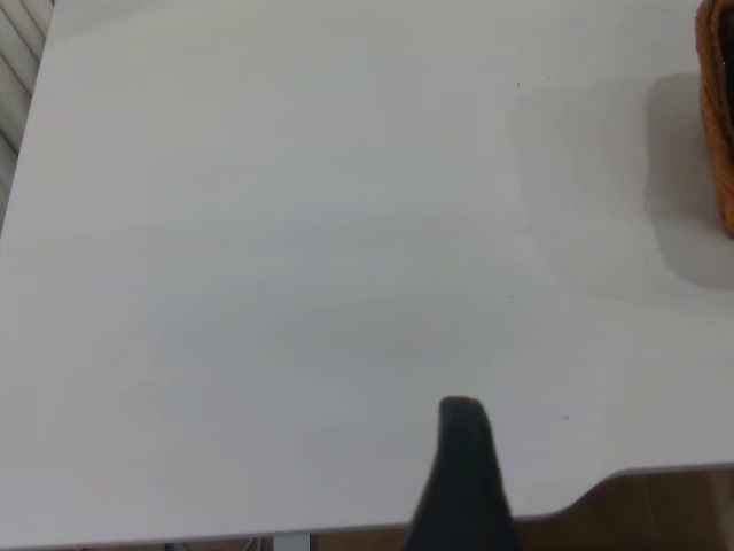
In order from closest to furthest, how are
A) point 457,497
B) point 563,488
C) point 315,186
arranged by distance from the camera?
point 457,497, point 563,488, point 315,186

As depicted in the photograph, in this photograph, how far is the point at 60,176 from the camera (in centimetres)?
58.8

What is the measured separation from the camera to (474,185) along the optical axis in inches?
22.12

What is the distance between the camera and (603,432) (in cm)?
46.7

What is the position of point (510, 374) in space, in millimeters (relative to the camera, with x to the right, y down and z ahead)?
(95, 63, 489)

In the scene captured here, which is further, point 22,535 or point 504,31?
point 504,31

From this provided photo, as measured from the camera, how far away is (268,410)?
48.7 centimetres

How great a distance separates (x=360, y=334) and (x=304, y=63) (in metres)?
0.27

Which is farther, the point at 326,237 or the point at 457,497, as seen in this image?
the point at 326,237

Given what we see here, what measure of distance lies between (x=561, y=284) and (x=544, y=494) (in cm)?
15.3

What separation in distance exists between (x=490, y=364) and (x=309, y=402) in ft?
0.42

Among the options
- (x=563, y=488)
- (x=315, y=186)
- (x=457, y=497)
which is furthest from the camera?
(x=315, y=186)

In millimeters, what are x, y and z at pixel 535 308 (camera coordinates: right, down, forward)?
(116, 18, 511)

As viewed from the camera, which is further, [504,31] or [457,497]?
[504,31]

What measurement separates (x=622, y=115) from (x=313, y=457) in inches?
14.64

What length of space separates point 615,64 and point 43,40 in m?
0.54

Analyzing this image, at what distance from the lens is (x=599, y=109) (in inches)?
23.17

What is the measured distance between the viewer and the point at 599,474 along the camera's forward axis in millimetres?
455

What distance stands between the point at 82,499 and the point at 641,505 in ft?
3.03

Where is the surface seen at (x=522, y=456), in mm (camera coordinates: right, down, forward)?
(97, 113, 464)

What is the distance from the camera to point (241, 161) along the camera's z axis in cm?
58.5

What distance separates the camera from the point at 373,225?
55.0 centimetres

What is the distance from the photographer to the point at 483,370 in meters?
0.49
